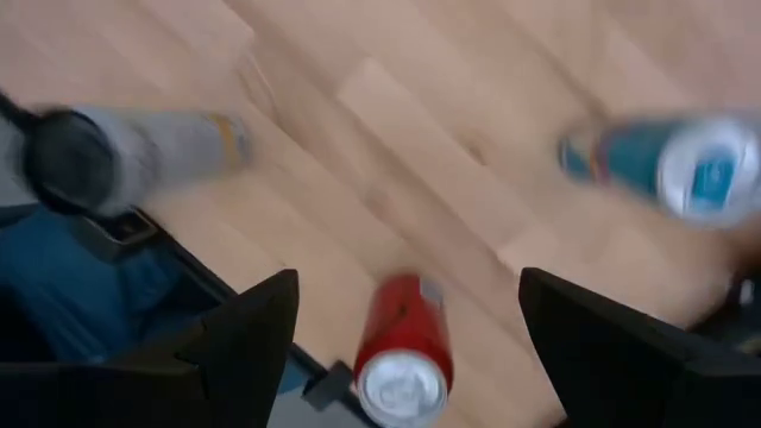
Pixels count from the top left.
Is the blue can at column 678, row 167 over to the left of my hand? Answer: No.
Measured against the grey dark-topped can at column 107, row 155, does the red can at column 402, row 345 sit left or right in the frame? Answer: Right.
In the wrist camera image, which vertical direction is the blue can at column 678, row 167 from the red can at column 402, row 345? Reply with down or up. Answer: Up.
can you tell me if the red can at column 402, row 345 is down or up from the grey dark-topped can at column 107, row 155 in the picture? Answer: Down.
